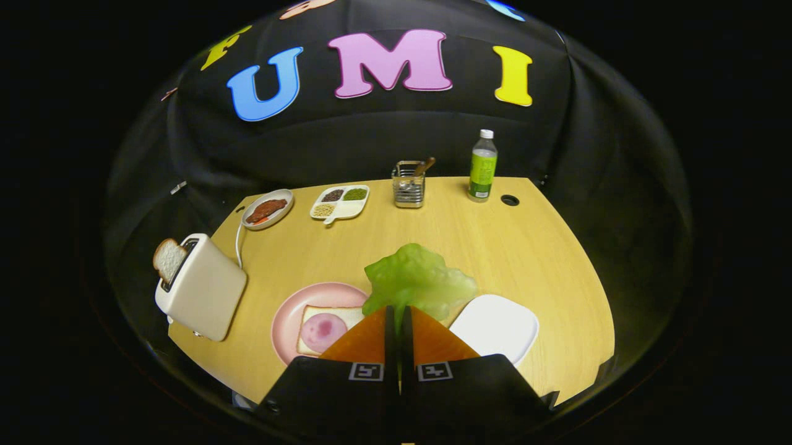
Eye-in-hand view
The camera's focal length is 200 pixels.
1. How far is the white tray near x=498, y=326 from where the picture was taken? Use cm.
25.1 cm or so.
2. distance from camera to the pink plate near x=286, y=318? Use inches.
Close to 10.5 in.
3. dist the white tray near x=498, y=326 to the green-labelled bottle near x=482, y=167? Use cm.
About 39.2 cm, straight-line.
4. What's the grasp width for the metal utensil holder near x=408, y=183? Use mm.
Just about 77 mm.
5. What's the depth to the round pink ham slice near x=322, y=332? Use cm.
About 23.8 cm.
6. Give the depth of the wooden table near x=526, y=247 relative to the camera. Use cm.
The wooden table near x=526, y=247 sits about 37.8 cm away.
